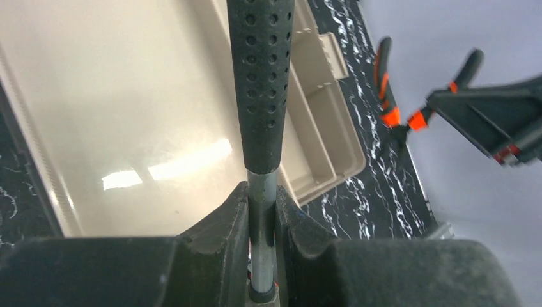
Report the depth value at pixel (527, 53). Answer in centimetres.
55.1 centimetres.
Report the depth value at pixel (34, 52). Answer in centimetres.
20.3 centimetres.
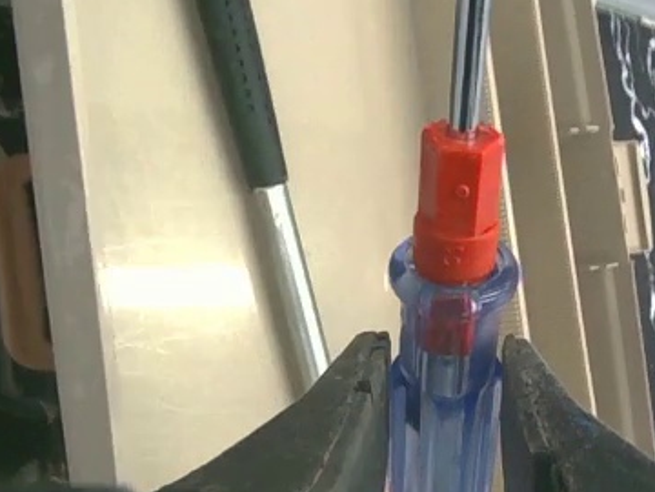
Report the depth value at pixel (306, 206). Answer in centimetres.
30.2 centimetres.
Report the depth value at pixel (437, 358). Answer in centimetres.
13.7 centimetres.
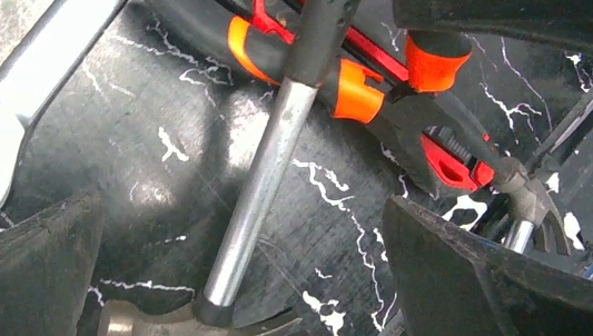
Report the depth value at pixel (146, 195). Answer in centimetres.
18.0 centimetres.
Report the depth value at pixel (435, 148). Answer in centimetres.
21.4 centimetres.
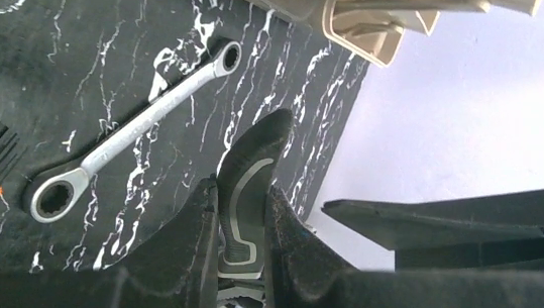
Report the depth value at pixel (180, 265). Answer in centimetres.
7.7 centimetres.
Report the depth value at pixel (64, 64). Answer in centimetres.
26.7 centimetres.
